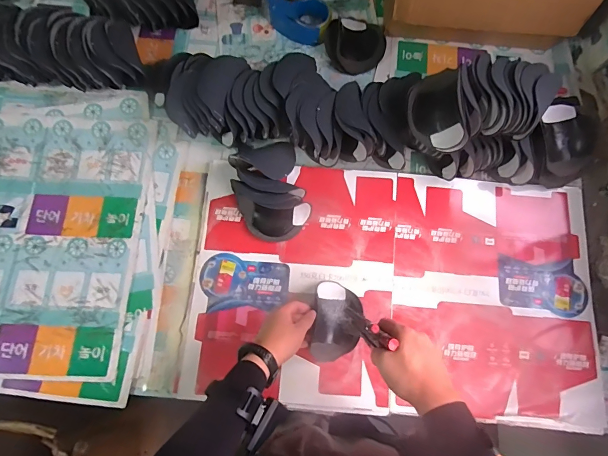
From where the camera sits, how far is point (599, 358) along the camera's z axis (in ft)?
2.255

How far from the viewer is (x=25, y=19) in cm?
78.8

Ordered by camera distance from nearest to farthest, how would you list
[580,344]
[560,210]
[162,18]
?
[580,344] → [560,210] → [162,18]

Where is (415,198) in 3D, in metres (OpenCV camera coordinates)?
(0.238, -0.062, 0.761)

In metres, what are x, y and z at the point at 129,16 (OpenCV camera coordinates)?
(-0.400, -0.489, 0.843)

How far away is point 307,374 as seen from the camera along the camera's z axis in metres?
0.698

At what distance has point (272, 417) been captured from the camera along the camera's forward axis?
1.672 ft

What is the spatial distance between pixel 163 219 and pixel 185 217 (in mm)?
43

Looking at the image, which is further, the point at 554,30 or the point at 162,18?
the point at 162,18

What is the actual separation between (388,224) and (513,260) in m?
0.268

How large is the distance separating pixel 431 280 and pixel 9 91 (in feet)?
3.400

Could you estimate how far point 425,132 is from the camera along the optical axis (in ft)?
2.172

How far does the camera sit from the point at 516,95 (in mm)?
621

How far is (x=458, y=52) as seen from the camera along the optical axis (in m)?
0.865

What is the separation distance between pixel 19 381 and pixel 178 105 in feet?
1.961

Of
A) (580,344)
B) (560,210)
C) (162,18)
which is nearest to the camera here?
(580,344)

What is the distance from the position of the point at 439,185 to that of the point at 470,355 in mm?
345

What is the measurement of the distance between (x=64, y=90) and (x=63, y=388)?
649 mm

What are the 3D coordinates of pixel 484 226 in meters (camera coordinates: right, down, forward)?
(0.385, -0.004, 0.759)

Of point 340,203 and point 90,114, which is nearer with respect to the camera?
point 340,203

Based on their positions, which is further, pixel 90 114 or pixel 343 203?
pixel 90 114

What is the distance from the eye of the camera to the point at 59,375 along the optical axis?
0.711m

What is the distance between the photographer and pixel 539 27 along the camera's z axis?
74.8 centimetres
